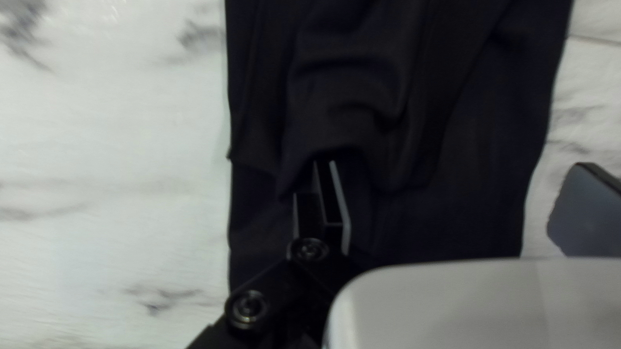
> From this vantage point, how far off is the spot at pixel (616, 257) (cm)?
roughly 12.9 cm
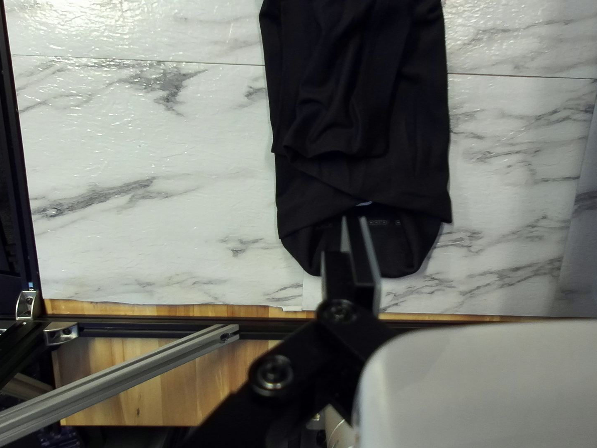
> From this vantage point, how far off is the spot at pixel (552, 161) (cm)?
roughly 48.6 cm
